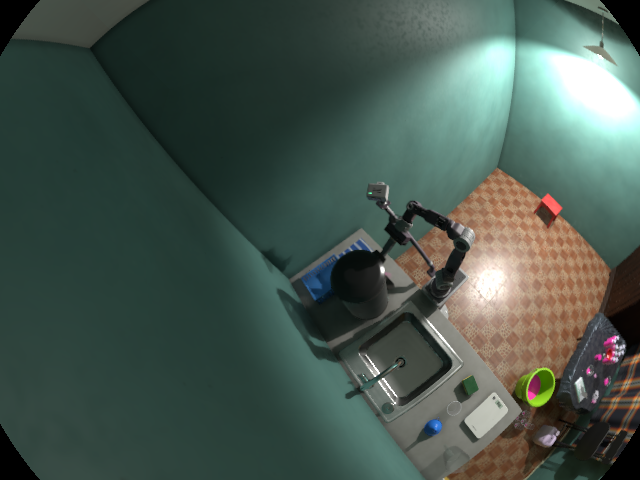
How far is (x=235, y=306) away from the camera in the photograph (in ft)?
1.664

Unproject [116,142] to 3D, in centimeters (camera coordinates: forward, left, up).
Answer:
(32.4, 46.9, 22.5)

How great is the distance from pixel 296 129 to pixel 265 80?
0.848 ft

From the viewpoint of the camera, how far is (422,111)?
112.5cm

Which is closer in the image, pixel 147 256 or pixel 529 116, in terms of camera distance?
pixel 147 256

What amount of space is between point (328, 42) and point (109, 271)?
99.7 cm

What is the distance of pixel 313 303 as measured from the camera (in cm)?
134.7

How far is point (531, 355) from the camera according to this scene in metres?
1.218

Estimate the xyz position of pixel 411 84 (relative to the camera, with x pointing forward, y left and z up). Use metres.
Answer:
(0.955, -0.510, 0.867)

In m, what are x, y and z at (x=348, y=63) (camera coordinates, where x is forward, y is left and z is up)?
(0.747, -0.124, 0.765)

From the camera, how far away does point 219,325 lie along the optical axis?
0.383 m

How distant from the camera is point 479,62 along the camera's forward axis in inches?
40.07

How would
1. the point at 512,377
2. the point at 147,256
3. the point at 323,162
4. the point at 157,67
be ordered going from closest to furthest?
the point at 147,256 → the point at 157,67 → the point at 323,162 → the point at 512,377

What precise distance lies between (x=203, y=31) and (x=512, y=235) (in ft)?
10.102

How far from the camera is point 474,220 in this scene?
2190 millimetres

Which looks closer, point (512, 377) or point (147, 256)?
point (147, 256)

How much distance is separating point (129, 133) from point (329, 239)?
4.116 ft

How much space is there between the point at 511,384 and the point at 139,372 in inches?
98.13

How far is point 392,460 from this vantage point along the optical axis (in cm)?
52.9

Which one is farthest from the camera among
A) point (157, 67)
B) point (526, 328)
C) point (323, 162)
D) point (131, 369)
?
point (526, 328)

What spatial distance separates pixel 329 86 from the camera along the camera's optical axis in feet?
2.600

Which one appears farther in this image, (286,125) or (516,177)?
(516,177)

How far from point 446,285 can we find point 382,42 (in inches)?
47.10
